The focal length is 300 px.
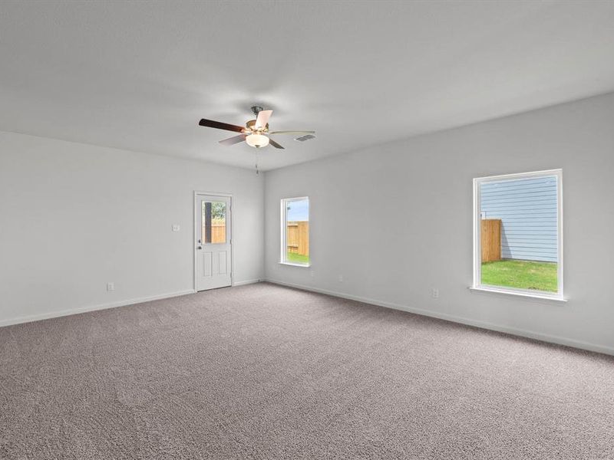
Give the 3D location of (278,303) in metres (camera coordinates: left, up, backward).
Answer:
(0.50, -1.25, -5.17)

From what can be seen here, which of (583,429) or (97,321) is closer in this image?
(583,429)

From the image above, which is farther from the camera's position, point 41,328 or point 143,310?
point 143,310

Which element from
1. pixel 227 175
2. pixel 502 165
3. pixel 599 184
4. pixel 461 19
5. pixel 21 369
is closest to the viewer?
pixel 461 19

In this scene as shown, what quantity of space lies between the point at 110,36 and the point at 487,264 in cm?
463

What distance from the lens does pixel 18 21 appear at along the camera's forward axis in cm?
189

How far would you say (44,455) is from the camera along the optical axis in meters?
1.70

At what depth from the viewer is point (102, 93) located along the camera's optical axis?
292 cm

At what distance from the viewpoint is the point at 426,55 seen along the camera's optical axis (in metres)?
2.42

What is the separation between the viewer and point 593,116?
10.8 ft

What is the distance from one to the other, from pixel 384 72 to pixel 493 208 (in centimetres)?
249

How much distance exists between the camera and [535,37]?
2238 mm

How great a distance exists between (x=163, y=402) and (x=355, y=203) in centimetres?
410

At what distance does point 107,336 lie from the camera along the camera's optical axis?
3.59 m

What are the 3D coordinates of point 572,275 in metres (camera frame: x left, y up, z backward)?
(-2.87, -0.50, -3.43)

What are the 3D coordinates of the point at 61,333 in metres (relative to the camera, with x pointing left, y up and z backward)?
(3.06, -1.28, -3.67)

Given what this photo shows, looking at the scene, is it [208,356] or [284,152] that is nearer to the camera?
[208,356]

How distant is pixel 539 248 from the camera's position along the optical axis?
147 inches

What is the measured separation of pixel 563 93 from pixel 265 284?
563 centimetres

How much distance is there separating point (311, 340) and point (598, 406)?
2394mm

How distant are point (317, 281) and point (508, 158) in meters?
3.72

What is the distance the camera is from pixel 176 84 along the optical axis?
2.79 metres

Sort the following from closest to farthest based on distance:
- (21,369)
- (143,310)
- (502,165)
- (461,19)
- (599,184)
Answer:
(461,19), (21,369), (599,184), (502,165), (143,310)
